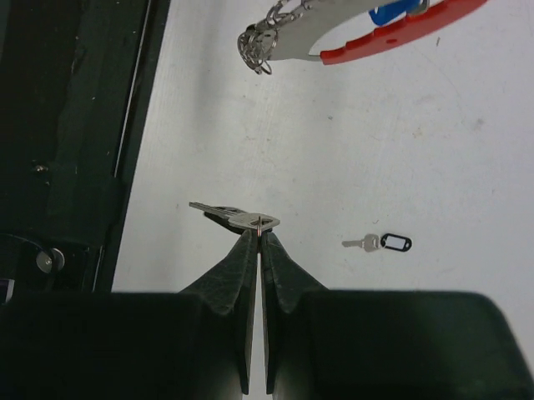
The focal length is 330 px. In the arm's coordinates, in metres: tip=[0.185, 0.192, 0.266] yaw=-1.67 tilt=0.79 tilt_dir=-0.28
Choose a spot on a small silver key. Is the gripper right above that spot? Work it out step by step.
Small silver key: pixel (244, 220)
Spot straight below the gripper: (223, 193)
Error right in the picture ~ -0.006 m (measured in the arm's xy plane; from this camera angle, the point appears right of the landing spot)
Error up in the picture ~ 0.007 m (measured in the arm's xy plane; from this camera angle, the point appears below the landing spot)
Picture right, in the arm's axes = (cos(yaw), sin(yaw)) = (cos(-1.67), sin(-1.67)) = (-0.099, -0.995)
Picture up, in the arm's axes = (-sin(yaw), cos(yaw)) = (0.995, -0.099)
Move = error right * picture right + error up * picture up = -0.006 * (-0.099, -0.995) + 0.007 * (0.995, -0.099) = (0.008, 0.005) m
Goal = tip + move = (0.185, 0.192) + (0.008, 0.005) = (0.193, 0.197) m
Length of the move = sqrt(0.008**2 + 0.005**2) = 0.009 m
Lined up (within 0.02 m)? 0.009 < 0.02, so yes
